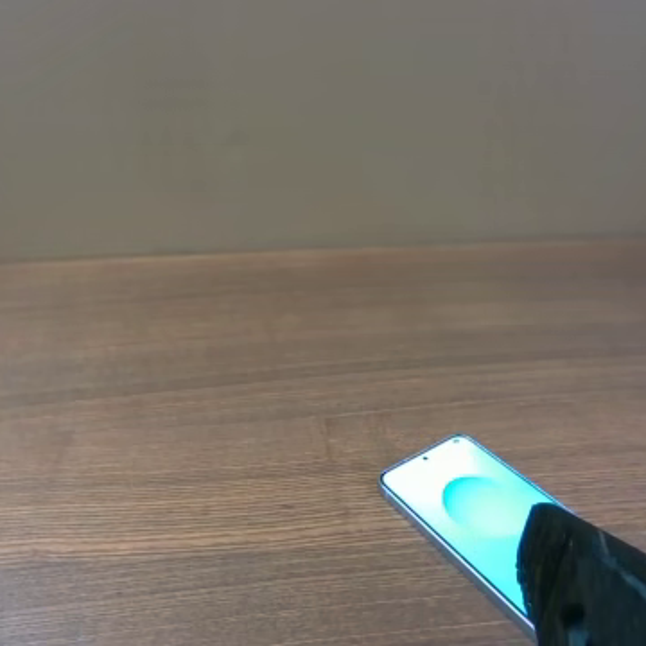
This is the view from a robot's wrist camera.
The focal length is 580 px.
The gripper's remaining advance to be level with the phone @ [456, 490] is 6.8 inches.
The left/right gap between the gripper fingers and the phone @ [456, 490] measures 4.4 inches right.
